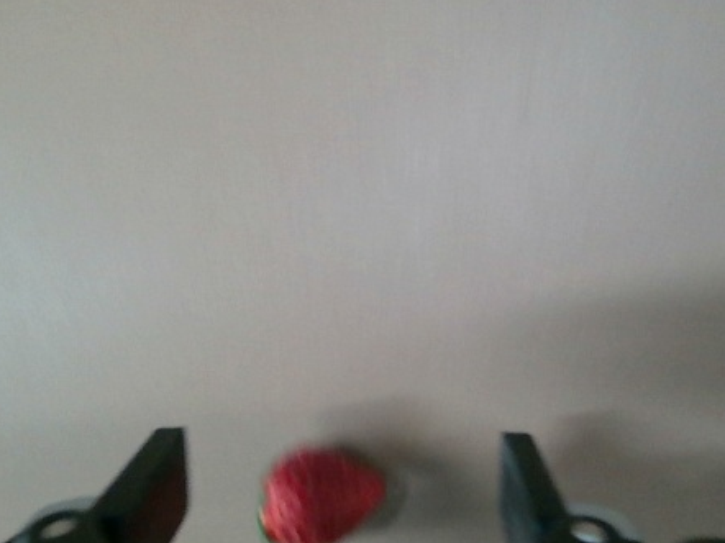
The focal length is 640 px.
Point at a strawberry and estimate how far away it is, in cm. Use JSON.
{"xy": [322, 489], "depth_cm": 18.9}
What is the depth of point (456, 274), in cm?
19.4
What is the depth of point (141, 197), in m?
0.244
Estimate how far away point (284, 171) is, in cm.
21.8
